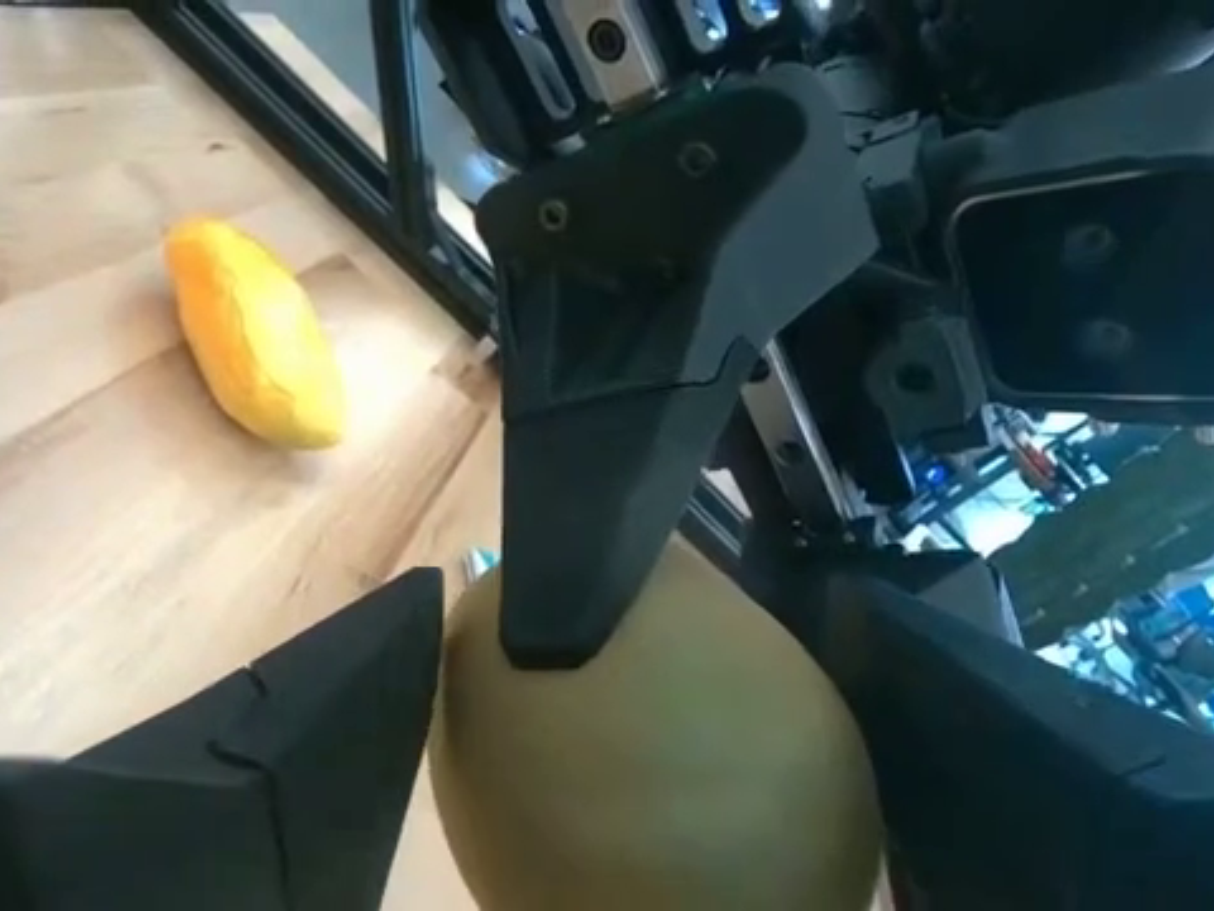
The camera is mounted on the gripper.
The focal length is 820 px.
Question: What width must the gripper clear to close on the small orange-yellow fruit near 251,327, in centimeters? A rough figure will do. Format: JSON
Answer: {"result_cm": 5}

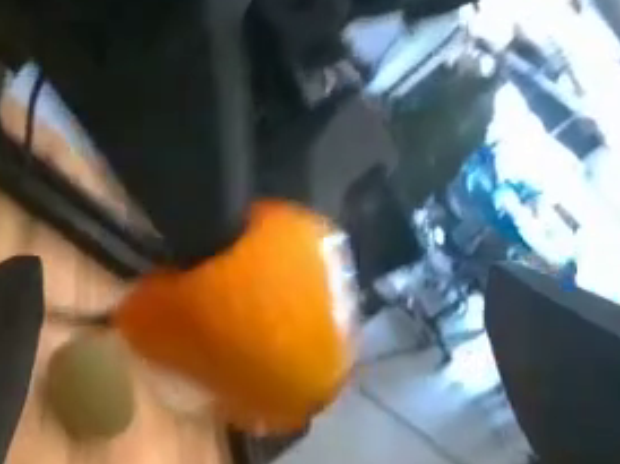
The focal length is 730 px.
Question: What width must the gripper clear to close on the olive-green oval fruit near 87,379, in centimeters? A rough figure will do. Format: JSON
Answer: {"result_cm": 6}

